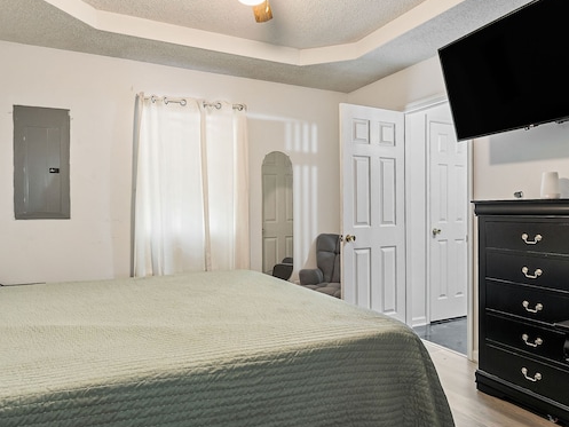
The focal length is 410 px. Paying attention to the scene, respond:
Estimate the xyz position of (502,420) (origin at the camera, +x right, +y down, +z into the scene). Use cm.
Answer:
(119, 114, 225)

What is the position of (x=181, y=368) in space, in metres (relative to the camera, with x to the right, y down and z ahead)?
(-0.30, 0.45, 1.18)

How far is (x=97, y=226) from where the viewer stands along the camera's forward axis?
3.52 meters

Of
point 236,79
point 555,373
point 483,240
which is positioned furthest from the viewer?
point 236,79

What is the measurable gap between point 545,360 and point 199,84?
3442 millimetres

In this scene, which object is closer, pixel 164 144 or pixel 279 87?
pixel 164 144

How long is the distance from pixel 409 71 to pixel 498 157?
4.29 ft

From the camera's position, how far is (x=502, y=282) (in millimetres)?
2484

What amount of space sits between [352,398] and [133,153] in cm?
297

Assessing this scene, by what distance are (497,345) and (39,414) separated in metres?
2.44

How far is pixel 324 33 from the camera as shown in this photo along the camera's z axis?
3.45 meters

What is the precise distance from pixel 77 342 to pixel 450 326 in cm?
378

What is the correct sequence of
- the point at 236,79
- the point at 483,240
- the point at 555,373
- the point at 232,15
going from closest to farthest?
the point at 555,373
the point at 483,240
the point at 232,15
the point at 236,79

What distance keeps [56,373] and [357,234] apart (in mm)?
2879

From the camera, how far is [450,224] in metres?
4.44

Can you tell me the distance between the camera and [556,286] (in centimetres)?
218

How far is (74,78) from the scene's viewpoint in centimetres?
345

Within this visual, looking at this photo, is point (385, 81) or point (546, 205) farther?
point (385, 81)

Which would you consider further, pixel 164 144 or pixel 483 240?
pixel 164 144

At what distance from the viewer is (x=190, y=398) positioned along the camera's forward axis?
1.16 m

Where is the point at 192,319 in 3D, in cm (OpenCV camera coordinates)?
(-37, 43, 165)

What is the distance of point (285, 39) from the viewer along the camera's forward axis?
141 inches

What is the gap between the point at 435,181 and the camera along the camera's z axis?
4.37m
